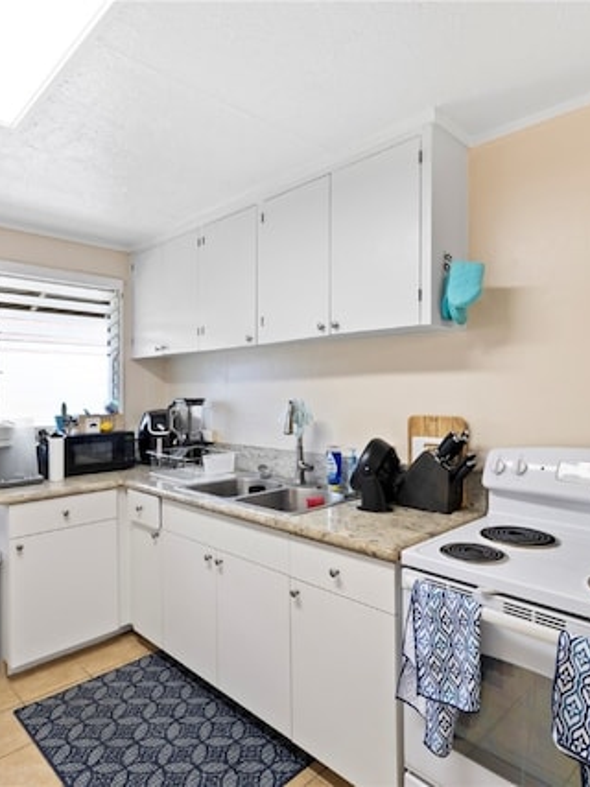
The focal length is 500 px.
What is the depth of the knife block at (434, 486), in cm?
191.0
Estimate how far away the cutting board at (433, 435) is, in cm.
212.1
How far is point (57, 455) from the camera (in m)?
2.754
